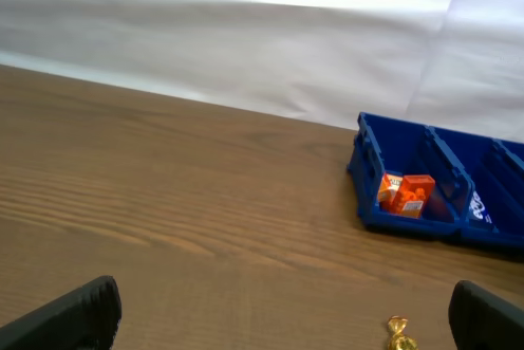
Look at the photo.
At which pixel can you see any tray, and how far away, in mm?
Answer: column 497, row 235, 378 millimetres
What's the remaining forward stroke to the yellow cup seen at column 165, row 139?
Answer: Yellow cup not found.
